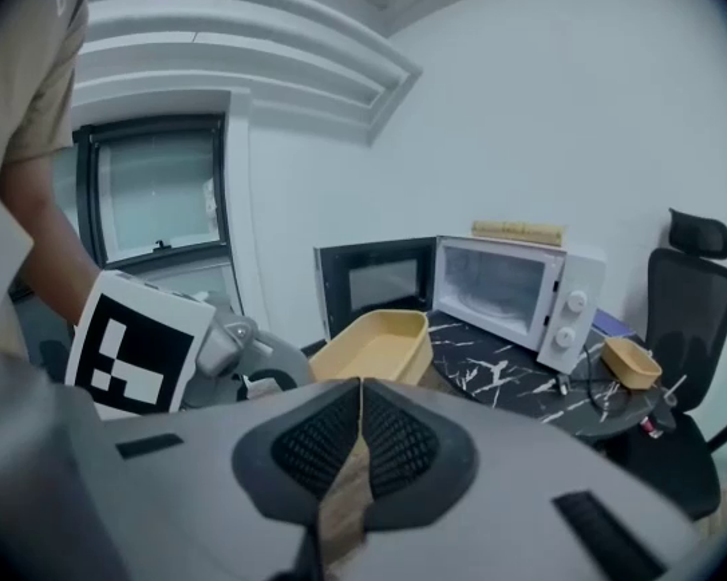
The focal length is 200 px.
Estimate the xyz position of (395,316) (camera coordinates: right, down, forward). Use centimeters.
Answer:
(4.2, 3.5, 26.2)

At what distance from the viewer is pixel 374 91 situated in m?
1.109

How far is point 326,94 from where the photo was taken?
3.307 ft

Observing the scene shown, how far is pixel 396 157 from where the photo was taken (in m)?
1.190

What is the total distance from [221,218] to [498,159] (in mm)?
1583

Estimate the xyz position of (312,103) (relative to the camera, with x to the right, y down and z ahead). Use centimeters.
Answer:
(-33.7, -121.7, 99.1)

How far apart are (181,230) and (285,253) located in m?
0.688

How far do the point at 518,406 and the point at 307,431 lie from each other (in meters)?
0.408

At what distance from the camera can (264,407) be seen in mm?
67

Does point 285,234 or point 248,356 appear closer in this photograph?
point 248,356

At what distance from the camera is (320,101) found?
1015 mm

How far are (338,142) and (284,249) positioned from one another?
2.721 ft

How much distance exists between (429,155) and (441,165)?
0.356 feet

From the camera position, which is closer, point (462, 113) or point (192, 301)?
point (192, 301)

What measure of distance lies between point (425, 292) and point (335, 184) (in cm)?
104.8

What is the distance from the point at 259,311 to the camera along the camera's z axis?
3.665 feet

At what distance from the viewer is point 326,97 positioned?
3.352 feet

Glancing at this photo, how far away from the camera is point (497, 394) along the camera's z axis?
324 mm

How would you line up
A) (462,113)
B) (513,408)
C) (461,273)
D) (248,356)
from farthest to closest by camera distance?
(462,113) → (461,273) → (513,408) → (248,356)

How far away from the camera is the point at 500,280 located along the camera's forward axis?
0.634 meters

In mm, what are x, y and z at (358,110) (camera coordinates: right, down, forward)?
(-41, -1349, 1186)

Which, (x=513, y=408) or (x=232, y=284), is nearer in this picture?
(x=513, y=408)

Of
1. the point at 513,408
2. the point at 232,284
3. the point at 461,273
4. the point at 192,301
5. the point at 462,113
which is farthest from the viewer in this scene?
the point at 232,284
